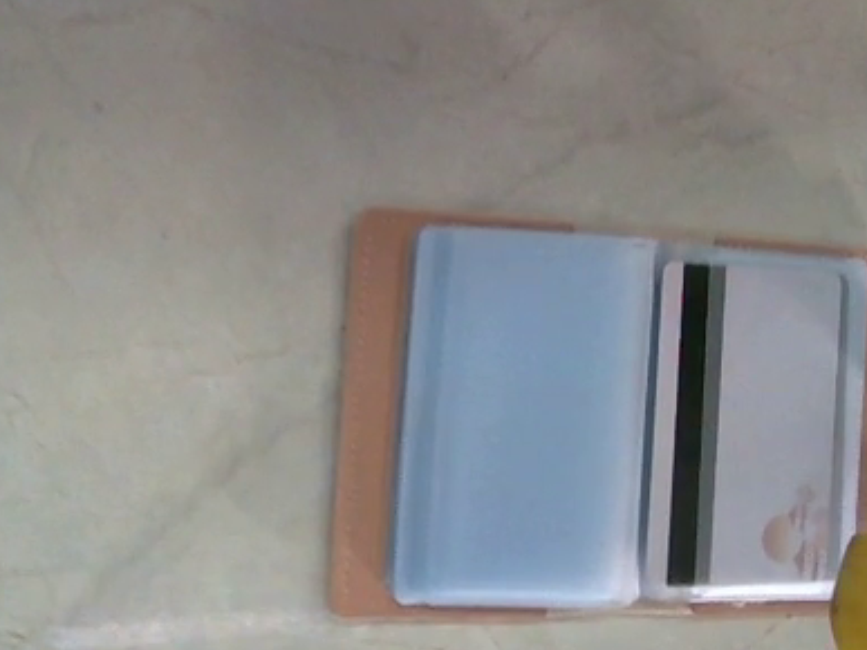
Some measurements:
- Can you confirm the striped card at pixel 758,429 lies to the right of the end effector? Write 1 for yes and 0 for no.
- 1
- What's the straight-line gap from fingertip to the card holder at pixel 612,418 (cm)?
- 14.6 cm
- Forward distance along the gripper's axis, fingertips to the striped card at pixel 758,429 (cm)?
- 12.4 cm
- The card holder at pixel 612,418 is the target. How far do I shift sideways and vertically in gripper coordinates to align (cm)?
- right by 5.8 cm; down by 6.6 cm
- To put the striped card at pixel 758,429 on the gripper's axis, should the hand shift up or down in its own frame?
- down
